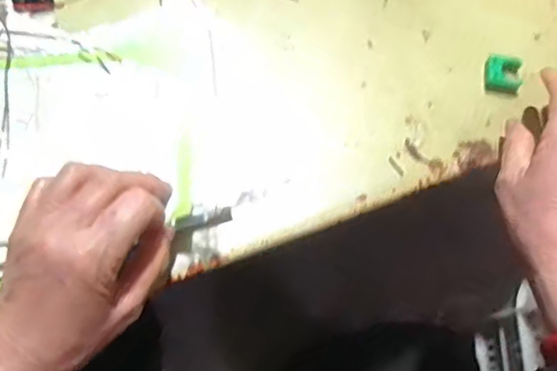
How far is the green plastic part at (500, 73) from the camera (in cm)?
40.9
